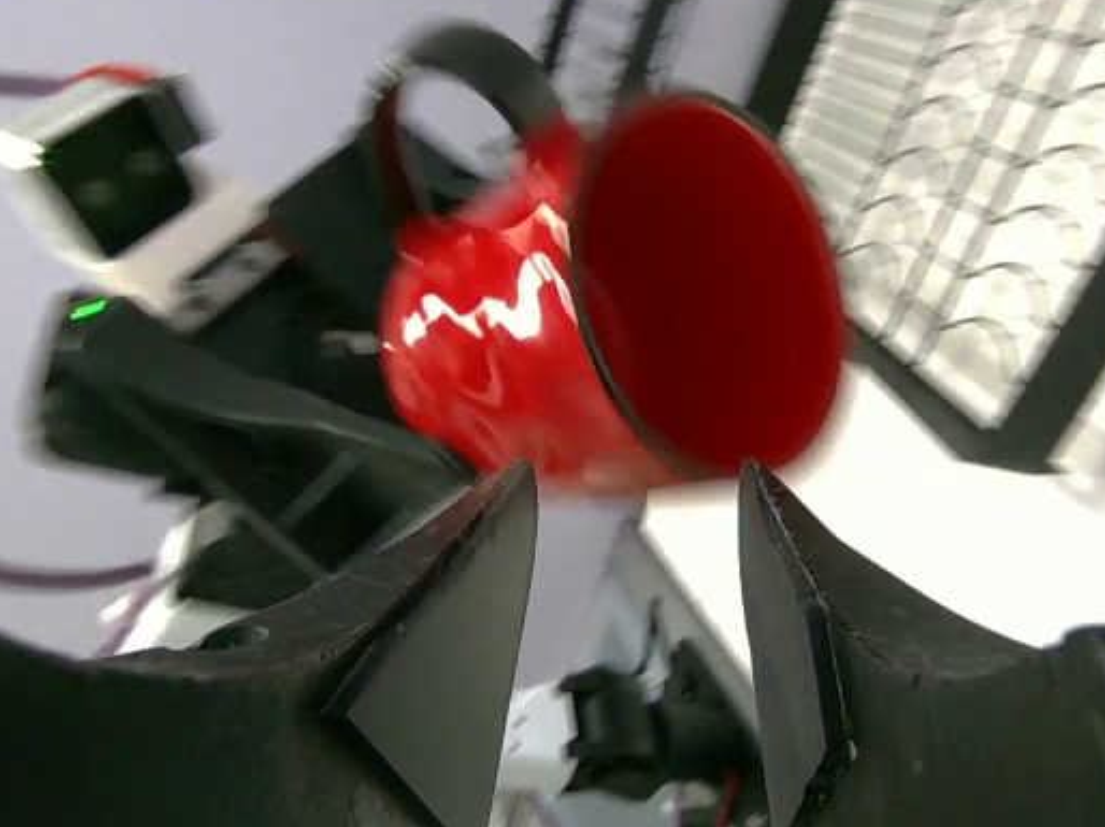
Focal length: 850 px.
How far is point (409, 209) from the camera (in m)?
0.281
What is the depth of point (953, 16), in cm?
57.0
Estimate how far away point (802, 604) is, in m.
0.085
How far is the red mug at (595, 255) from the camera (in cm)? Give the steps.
Real size: about 10.5 cm
Edge pixels: (396, 263), (827, 247)
Size in the image = sqrt((827 - 396)^2 + (263 - 247)^2) = 431 px
Distance from the camera = focal length * real size / size in the image = 850 * 10.5 / 431 = 20.7 cm
